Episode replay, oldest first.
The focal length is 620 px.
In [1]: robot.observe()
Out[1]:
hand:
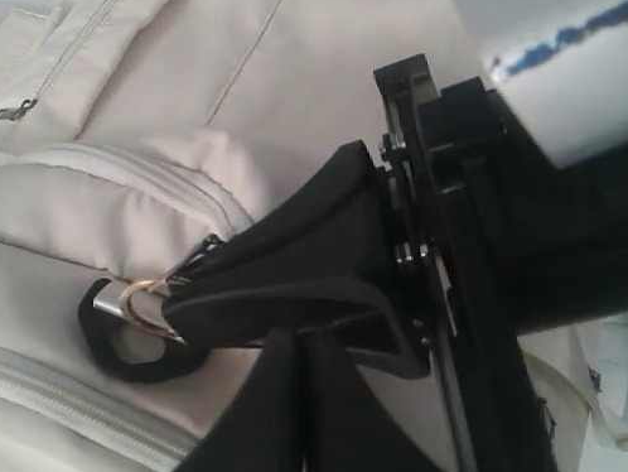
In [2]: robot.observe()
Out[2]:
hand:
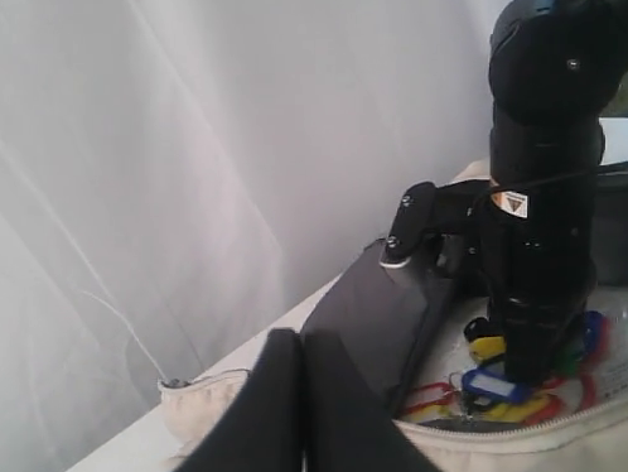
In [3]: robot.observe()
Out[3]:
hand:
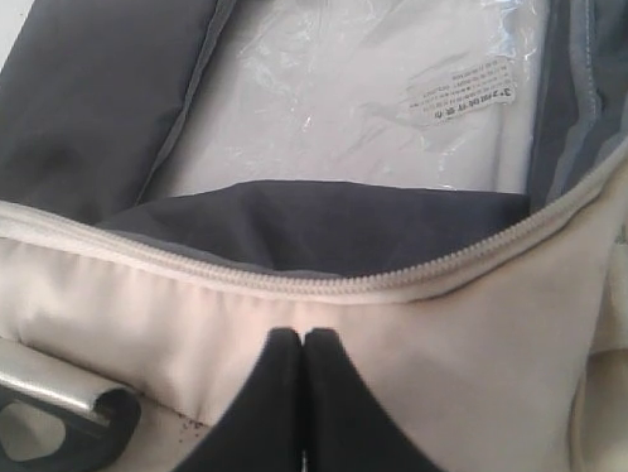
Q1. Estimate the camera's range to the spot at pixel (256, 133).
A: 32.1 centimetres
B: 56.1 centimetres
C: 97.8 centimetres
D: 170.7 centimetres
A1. A

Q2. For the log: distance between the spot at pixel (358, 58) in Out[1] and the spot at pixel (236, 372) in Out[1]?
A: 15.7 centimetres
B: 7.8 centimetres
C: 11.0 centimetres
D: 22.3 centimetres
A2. D

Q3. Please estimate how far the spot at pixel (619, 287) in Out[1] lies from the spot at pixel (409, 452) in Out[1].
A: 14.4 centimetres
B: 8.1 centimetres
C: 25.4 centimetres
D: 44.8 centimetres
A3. B

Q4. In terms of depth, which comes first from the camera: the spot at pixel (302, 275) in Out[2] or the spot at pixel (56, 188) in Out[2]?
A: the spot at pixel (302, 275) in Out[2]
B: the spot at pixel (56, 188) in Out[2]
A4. B

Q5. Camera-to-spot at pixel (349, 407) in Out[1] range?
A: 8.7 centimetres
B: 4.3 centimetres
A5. A

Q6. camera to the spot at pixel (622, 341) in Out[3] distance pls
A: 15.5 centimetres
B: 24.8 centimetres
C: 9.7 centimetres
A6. A

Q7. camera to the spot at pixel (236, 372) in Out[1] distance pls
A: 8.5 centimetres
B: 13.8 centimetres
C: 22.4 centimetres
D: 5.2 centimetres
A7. C

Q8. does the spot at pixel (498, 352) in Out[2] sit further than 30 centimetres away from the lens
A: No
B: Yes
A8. B

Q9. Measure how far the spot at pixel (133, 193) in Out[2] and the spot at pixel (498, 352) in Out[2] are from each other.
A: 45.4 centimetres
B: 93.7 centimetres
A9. A

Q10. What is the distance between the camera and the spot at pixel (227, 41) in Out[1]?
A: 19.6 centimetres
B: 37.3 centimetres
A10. B

